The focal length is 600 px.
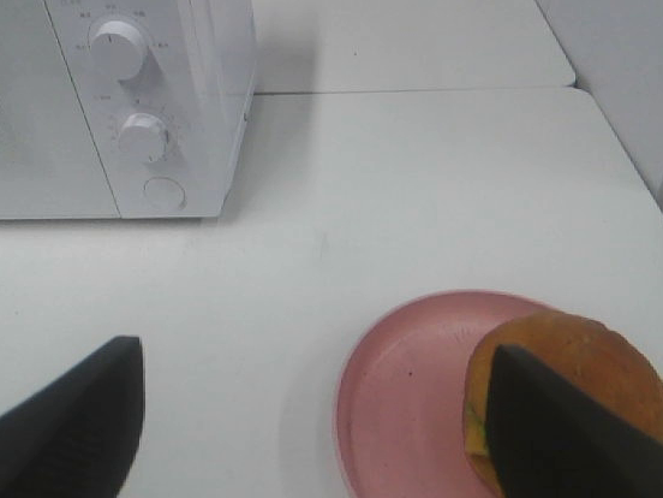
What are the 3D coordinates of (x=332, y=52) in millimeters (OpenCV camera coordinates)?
(1, -260, 787)

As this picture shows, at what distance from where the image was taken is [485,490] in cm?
37.3

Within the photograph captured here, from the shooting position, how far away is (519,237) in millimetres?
529

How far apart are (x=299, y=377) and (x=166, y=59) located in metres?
0.25

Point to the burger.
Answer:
[574,369]

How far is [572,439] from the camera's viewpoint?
102 millimetres

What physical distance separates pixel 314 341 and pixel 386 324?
2.31 inches

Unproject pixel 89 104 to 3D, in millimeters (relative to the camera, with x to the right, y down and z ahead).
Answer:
(-189, -113, 466)

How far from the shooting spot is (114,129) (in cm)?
48.1

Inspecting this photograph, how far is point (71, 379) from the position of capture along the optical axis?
9.9 centimetres

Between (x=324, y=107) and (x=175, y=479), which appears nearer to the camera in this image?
(x=175, y=479)

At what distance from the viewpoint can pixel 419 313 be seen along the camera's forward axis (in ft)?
1.48

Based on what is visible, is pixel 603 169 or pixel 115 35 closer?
pixel 115 35

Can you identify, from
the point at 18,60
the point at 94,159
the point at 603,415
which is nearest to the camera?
the point at 603,415

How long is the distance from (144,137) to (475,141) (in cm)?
34.3

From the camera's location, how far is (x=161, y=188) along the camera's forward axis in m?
0.52

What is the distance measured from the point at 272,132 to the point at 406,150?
151 millimetres

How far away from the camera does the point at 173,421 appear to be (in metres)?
0.42
